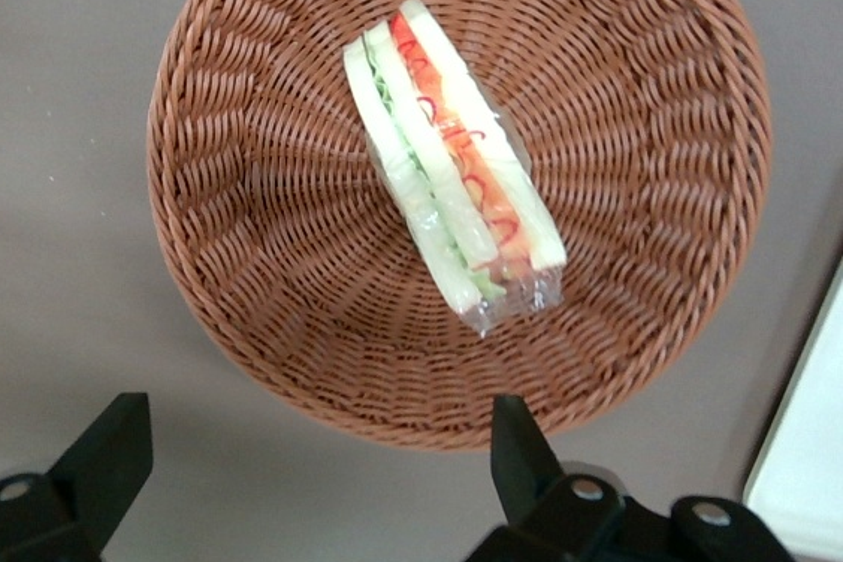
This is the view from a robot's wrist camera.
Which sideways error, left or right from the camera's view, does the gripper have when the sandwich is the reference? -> Left
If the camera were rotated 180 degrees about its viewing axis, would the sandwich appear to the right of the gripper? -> No
